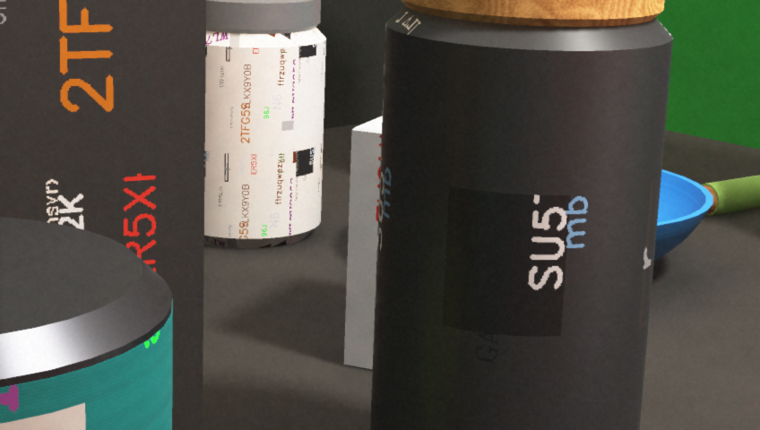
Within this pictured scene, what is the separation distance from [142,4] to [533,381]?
13.3 centimetres

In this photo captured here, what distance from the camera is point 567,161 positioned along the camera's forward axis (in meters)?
0.364

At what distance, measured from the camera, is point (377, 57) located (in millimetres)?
1008

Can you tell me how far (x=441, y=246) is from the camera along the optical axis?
0.376 meters

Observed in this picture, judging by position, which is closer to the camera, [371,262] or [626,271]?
[626,271]

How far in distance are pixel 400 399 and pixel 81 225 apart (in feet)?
0.303

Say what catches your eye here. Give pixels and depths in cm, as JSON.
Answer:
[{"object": "jar", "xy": [263, 122], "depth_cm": 64.3}]

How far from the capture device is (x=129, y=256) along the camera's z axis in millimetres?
213

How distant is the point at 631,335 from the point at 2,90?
16.7cm

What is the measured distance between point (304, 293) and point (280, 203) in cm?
6.5

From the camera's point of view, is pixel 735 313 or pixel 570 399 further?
pixel 735 313

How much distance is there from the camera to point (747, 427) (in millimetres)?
485

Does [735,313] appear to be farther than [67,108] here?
Yes

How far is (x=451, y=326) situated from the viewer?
14.91 inches

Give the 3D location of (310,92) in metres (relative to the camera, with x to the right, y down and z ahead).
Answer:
(-0.030, -0.052, 0.654)

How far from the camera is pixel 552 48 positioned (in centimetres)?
35.7

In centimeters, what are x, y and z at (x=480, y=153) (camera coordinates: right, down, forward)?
(2.4, -1.5, 36.5)

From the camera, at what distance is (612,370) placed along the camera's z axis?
38.6cm
